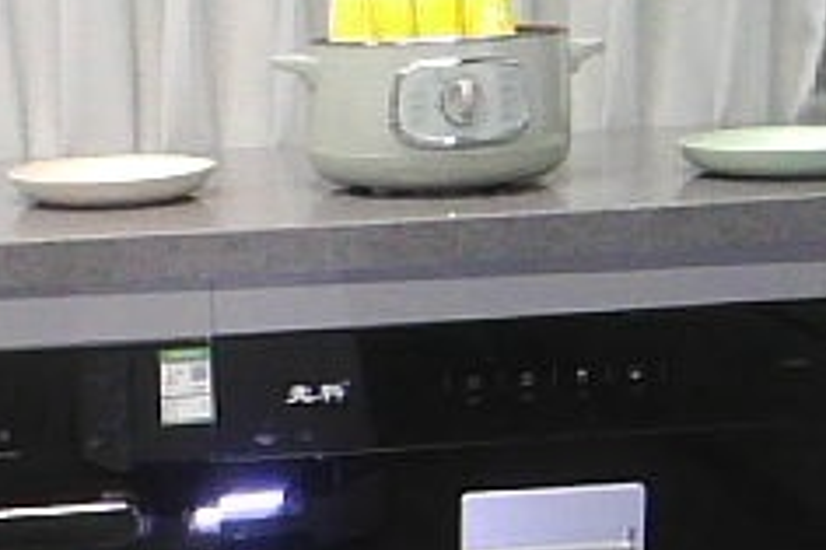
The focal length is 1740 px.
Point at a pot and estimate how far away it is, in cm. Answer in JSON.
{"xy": [404, 113], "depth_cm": 150.1}
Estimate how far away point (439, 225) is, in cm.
142.8
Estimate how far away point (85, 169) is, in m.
1.69
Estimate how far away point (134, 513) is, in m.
1.47
